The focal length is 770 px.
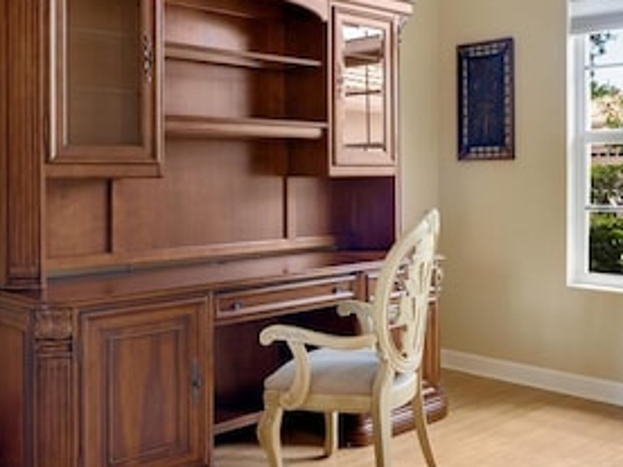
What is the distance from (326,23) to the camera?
366 cm

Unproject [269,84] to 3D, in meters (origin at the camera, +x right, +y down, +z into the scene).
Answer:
(-0.20, -0.75, 3.91)

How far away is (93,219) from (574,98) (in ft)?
8.31

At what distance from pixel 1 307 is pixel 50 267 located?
0.29 m

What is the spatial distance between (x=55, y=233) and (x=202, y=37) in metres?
1.09

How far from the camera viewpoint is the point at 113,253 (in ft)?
11.3

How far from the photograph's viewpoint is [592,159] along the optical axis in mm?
4105

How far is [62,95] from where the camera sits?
2.93 m

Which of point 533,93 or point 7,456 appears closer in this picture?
point 7,456

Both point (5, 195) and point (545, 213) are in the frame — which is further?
point (545, 213)

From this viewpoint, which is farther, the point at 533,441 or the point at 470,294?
the point at 470,294

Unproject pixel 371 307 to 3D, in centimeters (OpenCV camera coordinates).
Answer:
(25, 29, 313)

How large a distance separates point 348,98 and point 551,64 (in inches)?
49.5

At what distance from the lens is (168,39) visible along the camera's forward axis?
351 cm

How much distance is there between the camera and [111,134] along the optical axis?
309 centimetres

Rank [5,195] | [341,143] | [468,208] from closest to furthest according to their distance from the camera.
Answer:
[5,195]
[341,143]
[468,208]

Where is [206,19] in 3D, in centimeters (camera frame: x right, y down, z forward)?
(-48, -100, 366)

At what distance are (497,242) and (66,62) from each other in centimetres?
262

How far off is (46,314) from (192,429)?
712 millimetres

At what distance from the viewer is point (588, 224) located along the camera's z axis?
4154mm

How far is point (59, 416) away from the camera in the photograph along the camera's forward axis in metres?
2.80

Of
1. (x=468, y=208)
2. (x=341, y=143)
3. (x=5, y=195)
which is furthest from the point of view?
(x=468, y=208)

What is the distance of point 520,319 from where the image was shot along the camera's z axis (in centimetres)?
441
